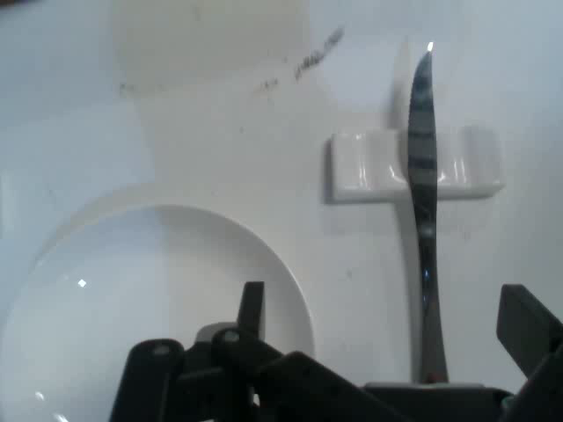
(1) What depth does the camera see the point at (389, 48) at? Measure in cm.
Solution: ~36cm
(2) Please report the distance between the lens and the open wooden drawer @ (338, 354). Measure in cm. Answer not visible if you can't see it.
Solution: not visible
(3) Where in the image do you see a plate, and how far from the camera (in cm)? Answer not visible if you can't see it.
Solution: (132, 299), 33cm
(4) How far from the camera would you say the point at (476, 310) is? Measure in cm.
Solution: ~33cm
